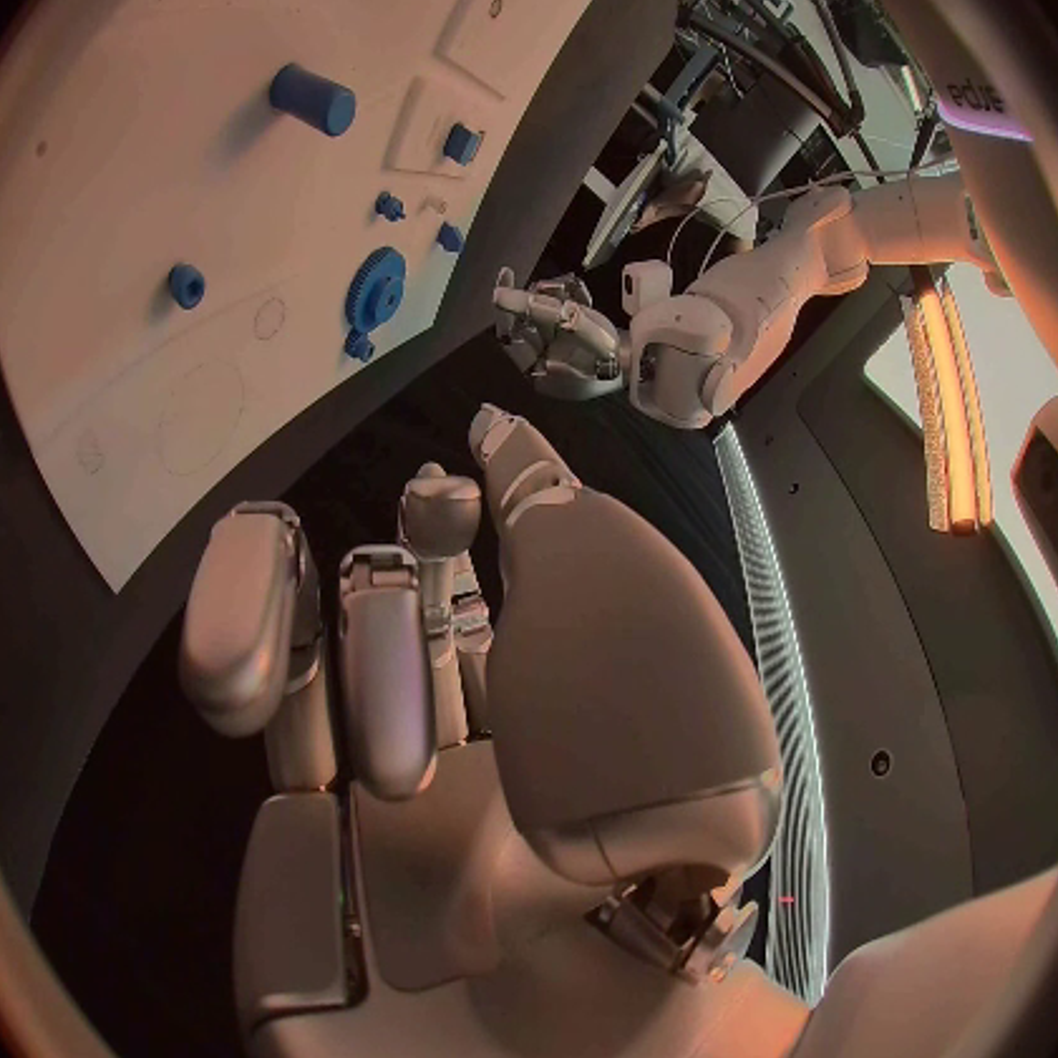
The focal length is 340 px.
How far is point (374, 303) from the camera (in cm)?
22.5
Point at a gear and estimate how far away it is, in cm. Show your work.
Position in the image: (381, 283)
Opposite edges: (345, 354), (396, 253)
Size in the image = sqrt((396 - 345)^2 + (354 - 253)^2) = 113 px
Physical size: about 8.0 cm
Depth = focal length * physical size / size in the image = 340 * 8.0 / 113 = 24.1 cm
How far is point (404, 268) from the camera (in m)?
0.240
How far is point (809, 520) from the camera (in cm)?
159.3
